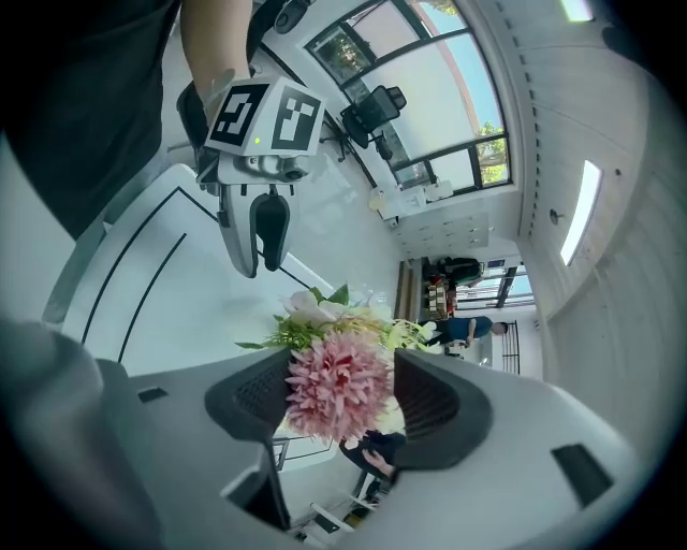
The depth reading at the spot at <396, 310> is 3.01 metres.
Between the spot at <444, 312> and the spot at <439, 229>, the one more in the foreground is the spot at <439, 229>.
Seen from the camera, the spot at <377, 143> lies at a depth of 2.28 metres.
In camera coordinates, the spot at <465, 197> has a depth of 2.53 metres.
